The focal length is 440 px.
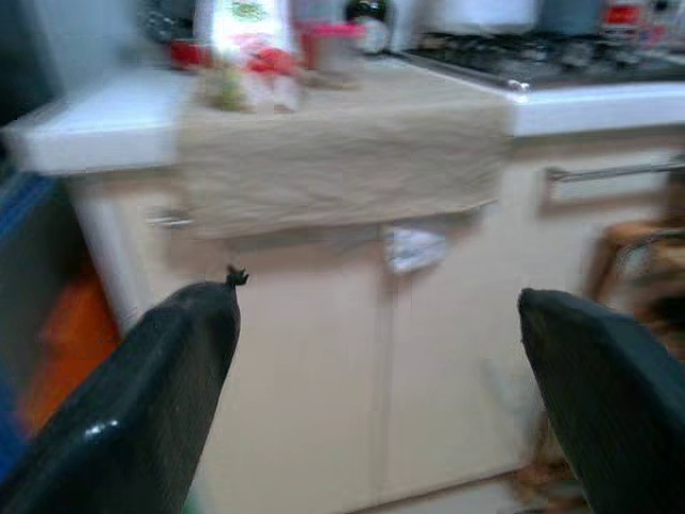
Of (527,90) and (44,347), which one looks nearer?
(44,347)

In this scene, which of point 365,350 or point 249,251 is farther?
point 365,350

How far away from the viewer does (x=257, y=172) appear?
396mm

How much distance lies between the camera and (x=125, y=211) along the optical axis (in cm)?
41.1

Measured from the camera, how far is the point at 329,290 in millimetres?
519

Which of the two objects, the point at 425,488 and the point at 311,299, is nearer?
the point at 311,299

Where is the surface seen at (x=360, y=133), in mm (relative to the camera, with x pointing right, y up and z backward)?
(13, 116, -407)

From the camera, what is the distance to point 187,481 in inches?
2.94

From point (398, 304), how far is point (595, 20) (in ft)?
2.35

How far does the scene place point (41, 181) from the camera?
43.3 centimetres

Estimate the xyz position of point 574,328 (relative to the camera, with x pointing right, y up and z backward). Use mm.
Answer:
(41, -13, -79)

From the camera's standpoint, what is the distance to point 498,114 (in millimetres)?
439

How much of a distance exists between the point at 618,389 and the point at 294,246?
1.376 ft

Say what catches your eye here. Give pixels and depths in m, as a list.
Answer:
- carton [240, 42]: 0.378 m

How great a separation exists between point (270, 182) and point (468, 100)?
22.2 cm

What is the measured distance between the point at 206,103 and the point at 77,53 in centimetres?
61.8

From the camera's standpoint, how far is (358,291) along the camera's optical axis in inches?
20.95

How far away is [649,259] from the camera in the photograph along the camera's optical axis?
54.1 cm
